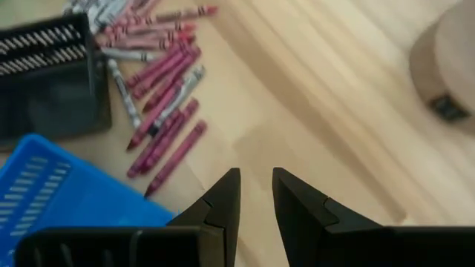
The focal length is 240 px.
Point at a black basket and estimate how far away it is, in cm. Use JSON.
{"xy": [55, 104], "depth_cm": 25.9}
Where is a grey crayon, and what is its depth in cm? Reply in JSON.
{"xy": [113, 66], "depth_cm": 26.0}
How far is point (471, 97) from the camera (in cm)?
21.0
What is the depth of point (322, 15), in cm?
27.0
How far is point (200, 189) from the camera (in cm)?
23.3
